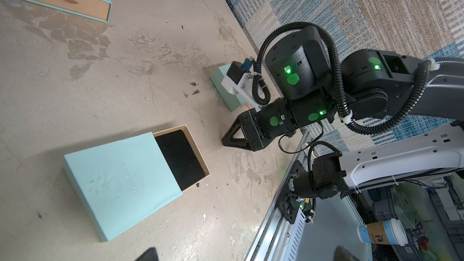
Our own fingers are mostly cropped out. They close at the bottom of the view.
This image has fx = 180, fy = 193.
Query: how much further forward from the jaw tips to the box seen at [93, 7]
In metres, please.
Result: Approx. 0.257 metres.
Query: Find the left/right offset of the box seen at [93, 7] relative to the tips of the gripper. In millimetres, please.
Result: About 223 millimetres left.
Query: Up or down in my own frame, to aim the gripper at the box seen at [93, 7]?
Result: You'd move up.
